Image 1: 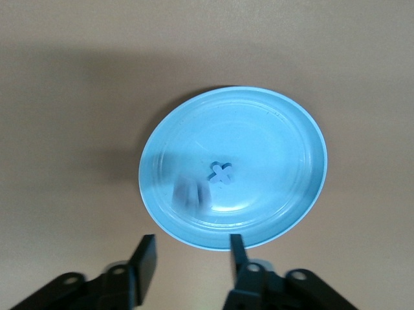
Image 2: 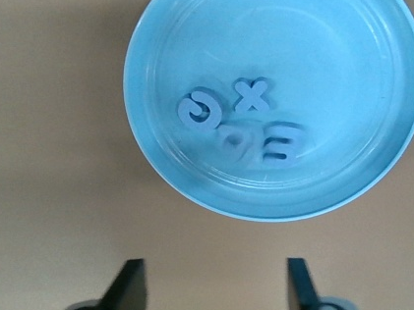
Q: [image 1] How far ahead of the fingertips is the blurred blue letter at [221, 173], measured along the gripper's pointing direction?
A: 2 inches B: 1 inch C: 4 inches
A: C
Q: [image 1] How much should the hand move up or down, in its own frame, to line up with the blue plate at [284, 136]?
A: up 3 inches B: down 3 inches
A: A
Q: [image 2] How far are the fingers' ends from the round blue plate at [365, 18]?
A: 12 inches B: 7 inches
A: B
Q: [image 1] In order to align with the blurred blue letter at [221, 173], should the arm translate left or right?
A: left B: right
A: B
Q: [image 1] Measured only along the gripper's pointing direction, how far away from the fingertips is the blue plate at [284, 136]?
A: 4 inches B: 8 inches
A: A
